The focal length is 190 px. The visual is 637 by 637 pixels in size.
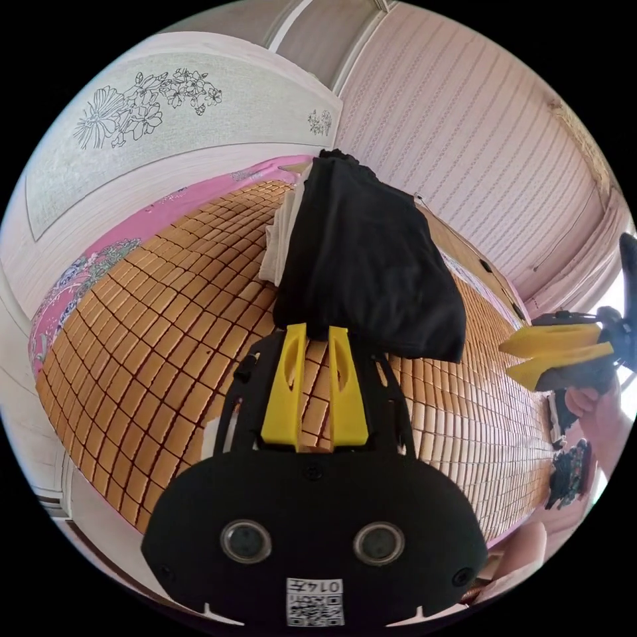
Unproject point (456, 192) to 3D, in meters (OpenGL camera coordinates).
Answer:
(1.026, 1.001, -0.954)

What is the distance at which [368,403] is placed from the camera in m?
0.072

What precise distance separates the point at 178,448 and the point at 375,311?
0.233 metres

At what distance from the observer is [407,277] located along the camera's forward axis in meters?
0.203

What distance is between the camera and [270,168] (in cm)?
51.6

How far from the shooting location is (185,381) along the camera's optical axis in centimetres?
14.6

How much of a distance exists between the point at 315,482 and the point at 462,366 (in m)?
0.372

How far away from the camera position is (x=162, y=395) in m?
0.130

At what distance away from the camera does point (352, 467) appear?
46 mm

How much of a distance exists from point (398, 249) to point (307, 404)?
0.696 feet

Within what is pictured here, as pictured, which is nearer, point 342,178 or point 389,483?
point 389,483

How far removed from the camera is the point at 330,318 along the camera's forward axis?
191 millimetres

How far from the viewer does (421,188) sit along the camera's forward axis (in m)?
1.057

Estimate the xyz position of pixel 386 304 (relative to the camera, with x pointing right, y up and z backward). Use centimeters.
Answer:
(7.0, 2.2, -19.1)

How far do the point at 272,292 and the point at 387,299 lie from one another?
0.141 metres

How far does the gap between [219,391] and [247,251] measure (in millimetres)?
204

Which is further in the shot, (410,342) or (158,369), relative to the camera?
(410,342)

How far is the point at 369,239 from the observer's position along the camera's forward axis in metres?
0.206

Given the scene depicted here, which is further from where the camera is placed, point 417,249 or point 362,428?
point 417,249

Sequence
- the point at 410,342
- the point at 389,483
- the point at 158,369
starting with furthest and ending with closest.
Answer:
the point at 410,342, the point at 158,369, the point at 389,483

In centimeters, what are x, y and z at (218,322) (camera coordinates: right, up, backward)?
(-11.3, 0.3, -18.9)

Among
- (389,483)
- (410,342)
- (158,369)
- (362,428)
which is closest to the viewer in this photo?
(389,483)

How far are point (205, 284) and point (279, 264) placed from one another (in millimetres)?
100
